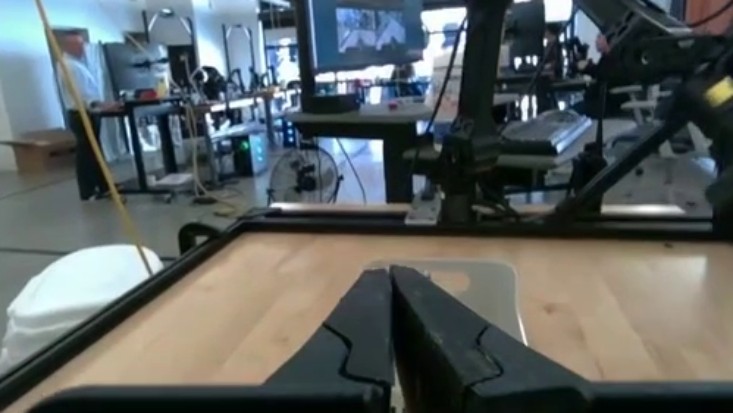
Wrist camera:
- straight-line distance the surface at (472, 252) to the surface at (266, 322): 31 cm
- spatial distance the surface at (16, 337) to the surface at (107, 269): 26 cm
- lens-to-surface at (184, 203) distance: 408 cm
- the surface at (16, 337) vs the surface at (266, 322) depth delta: 54 cm
